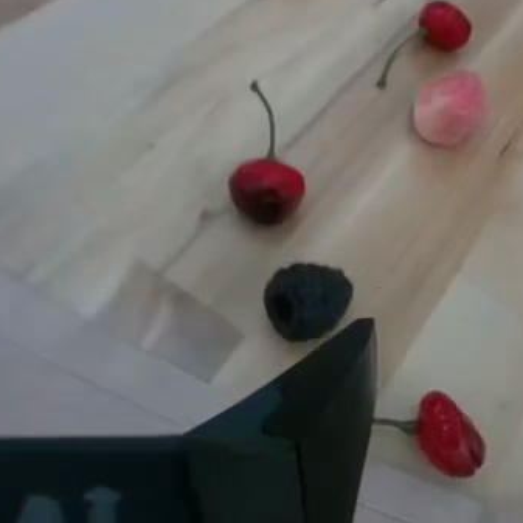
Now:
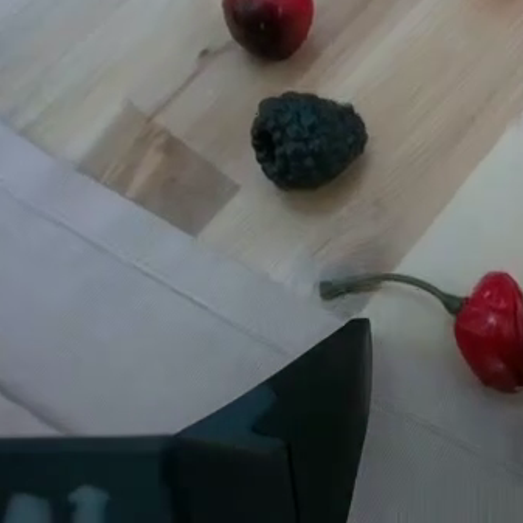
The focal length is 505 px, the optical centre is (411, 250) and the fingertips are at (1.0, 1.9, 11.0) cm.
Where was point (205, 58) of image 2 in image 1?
[205, 219]
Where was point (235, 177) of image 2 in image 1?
[241, 327]
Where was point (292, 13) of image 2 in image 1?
[290, 192]
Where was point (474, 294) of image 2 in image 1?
[421, 410]
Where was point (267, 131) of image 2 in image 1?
[288, 299]
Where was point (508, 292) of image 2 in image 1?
[448, 405]
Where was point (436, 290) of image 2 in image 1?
[396, 422]
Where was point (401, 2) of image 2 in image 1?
[365, 175]
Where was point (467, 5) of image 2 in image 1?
[416, 178]
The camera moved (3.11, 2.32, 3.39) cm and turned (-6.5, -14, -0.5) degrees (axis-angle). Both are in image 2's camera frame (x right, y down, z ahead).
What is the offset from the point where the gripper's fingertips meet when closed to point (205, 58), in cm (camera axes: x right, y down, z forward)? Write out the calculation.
Same point in image 1: (205, 219)
Lens distortion: small
Without the rotation = (205, 219) rotated by (6.5, 14, 0.5) degrees = (337, 163)
Shift in x = 337 - 205 = 132 px
Pixels from centre = 337 - 411 = -74 px
Depth = (focal length * move right - pixels from centre * move ahead) / shift = (505 * 3.11 - (-74) * 3.39) / 132 = (1570.55 - (-250.86)) / 132 = 1821.41 / 132 = 13.8 cm
Right of the camera = (x - centre x) * depth / focal length = (205 - 411) * 13.8 / 505 = -5.6 cm
Down from the camera = (y - centre y) * depth / focal length = (58 - 250) * 13.8 / 505 = -5.2 cm
Offset = (right, down, depth) - fingertips = (-5.6, -5.2, 13.8) - (1.0, 1.9, 11.0) = (-6.6, -7.1, 2.8) cm
Between the fingers? no
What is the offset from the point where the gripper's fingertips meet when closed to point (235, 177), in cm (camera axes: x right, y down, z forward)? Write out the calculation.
Same point in image 1: (241, 327)
Lens distortion: small
Without the rotation = (241, 327) rotated by (6.5, 14, 0.5) degrees = (371, 266)
Shift in x = 371 - 235 = 136 px
Pixels from centre = 371 - 411 = -40 px
Depth = (focal length * move right - pixels from centre * move ahead) / shift = (505 * 3.11 - (-40) * 3.39) / 136 = (1570.55 - (-135.6)) / 136 = 1706.15 / 136 = 12.5 cm
Right of the camera = (x - centre x) * depth / focal length = (235 - 411) * 12.5 / 505 = -4.4 cm
Down from the camera = (y - centre y) * depth / focal length = (177 - 250) * 12.5 / 505 = -1.8 cm
Offset = (right, down, depth) - fingertips = (-4.4, -1.8, 12.5) - (1.0, 1.9, 11.0) = (-5.4, -3.7, 1.5) cm
Between the fingers? no
